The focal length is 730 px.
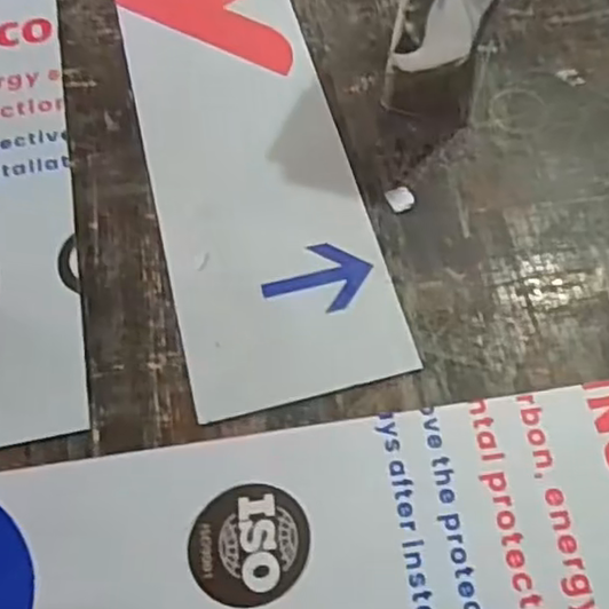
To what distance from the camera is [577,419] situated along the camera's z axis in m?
0.663

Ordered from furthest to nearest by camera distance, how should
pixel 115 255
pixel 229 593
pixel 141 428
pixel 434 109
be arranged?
pixel 434 109, pixel 115 255, pixel 141 428, pixel 229 593

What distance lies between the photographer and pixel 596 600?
0.595m

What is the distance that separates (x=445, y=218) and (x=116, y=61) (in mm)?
432

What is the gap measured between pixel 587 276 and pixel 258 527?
405 mm

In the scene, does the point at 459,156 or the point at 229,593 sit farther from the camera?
the point at 459,156

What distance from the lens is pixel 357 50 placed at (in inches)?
34.93

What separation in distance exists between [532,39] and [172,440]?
2.135ft

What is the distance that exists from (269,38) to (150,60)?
0.145 meters

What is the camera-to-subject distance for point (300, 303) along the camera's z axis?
72.3 cm

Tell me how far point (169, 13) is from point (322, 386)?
1.717 ft

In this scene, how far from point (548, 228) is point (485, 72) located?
221 millimetres

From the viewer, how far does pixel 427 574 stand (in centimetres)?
60.8

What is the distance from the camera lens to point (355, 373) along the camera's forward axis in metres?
0.694

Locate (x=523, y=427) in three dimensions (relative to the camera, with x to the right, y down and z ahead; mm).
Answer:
(200, 112, 664)

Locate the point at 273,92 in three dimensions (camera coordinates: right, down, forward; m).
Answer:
(-0.036, -0.247, 0.848)

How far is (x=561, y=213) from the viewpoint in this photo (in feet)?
2.544

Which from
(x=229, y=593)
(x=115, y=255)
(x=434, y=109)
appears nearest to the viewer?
(x=229, y=593)

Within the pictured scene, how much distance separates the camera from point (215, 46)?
0.884 m

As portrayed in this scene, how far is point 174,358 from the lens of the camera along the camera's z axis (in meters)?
0.702

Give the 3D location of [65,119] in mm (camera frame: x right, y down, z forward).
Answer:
(-269, -209, 836)

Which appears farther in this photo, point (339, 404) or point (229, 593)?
point (339, 404)

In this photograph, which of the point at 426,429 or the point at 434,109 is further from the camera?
the point at 434,109
